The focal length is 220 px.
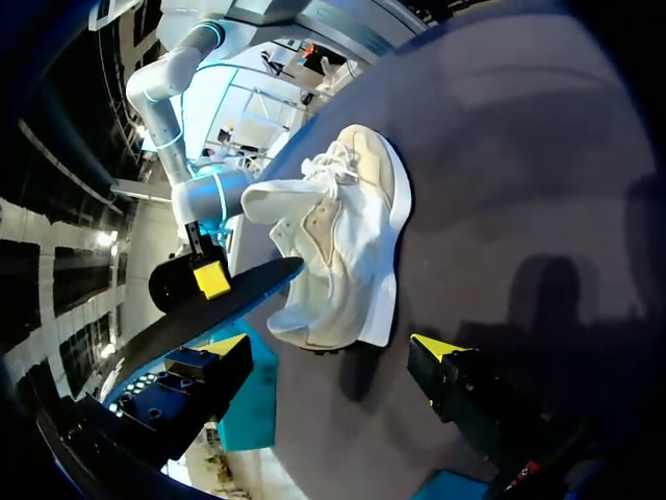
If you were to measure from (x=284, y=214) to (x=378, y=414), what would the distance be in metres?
0.257

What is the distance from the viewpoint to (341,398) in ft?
0.871

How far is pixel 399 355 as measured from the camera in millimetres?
210

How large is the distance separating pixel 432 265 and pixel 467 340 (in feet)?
0.266

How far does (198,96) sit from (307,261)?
221.6 cm

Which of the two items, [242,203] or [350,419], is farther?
[350,419]

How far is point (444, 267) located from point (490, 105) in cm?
18.7

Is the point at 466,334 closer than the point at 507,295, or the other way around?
the point at 507,295

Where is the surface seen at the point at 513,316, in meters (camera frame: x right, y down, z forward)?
(0.144, 0.048, 0.124)

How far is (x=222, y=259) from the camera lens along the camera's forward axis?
25.3 cm

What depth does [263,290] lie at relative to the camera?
0.489ft

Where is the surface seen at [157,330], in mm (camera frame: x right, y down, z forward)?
(-131, 57, 121)

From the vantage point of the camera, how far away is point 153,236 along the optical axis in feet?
17.293

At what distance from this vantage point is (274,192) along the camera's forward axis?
0.577 ft

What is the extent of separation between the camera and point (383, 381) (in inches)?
8.57

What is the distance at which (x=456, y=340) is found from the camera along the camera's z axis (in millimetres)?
162

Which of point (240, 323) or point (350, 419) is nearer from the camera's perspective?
point (350, 419)
